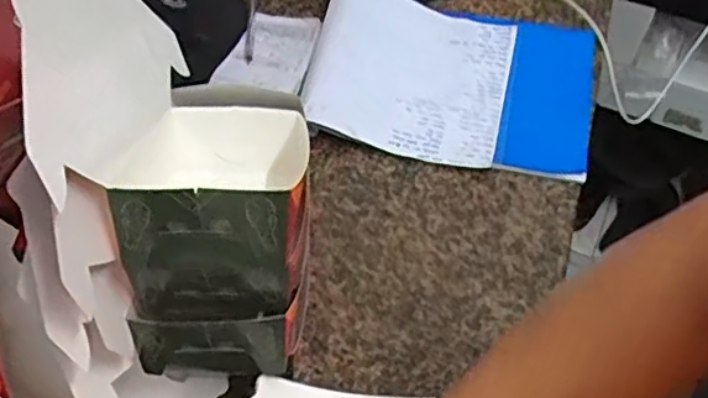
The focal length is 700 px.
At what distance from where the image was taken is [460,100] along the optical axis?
2.519 feet

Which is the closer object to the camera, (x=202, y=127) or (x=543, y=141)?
(x=202, y=127)

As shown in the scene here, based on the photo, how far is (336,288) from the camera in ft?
2.165

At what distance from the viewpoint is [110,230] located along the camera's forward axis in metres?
0.470

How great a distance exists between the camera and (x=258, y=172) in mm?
625

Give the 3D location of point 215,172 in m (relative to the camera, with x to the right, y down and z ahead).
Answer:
(-0.122, -0.023, 0.619)

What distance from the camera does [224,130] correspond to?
612mm

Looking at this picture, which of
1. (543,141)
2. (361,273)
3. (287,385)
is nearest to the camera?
(287,385)

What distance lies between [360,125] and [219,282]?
0.281m

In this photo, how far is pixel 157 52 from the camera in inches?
24.07

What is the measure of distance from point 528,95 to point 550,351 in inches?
16.28

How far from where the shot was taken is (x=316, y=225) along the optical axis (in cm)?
69.4

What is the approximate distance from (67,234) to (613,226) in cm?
133.5

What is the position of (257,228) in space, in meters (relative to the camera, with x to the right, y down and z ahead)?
(-0.064, 0.019, 0.464)

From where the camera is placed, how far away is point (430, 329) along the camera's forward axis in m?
0.640

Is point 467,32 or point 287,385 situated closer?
point 287,385

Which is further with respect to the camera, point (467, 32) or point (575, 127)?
point (467, 32)

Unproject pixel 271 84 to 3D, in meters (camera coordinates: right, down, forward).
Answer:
(-0.088, -0.122, 0.746)

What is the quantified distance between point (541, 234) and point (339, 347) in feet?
0.745

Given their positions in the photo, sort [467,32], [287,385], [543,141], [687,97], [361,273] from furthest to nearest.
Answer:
[687,97], [467,32], [543,141], [361,273], [287,385]

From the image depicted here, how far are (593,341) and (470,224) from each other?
29.7 centimetres

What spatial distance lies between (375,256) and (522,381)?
271mm

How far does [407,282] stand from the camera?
66.1cm
